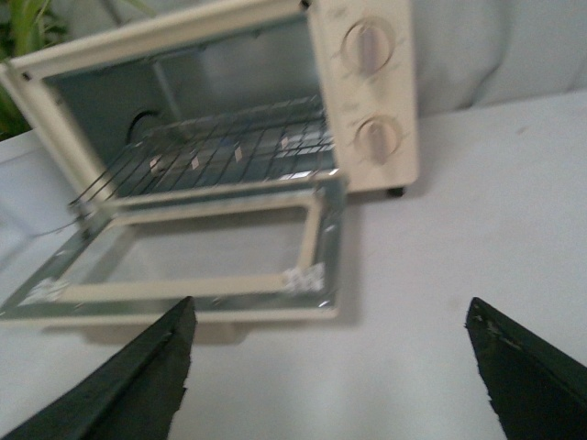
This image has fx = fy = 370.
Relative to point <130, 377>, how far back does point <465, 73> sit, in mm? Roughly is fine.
About 399 millimeters

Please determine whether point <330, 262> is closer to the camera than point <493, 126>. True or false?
True

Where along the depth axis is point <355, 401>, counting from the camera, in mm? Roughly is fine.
About 216 millimeters

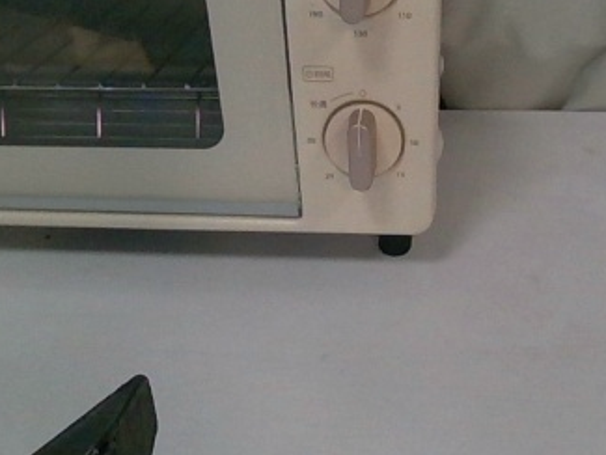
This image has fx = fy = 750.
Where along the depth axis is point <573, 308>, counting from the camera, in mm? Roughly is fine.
About 348 millimeters

